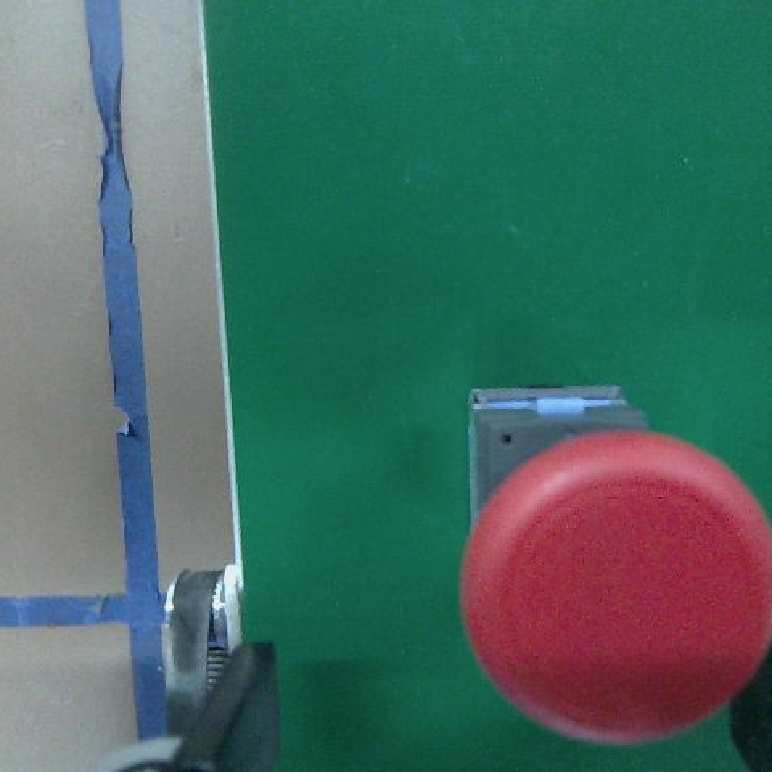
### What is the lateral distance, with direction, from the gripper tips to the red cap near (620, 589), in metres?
right 0.012 m

